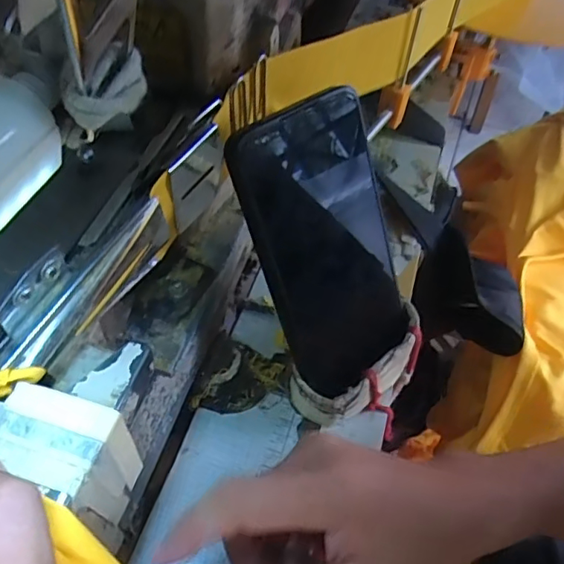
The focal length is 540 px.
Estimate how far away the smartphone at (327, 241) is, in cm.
28.5
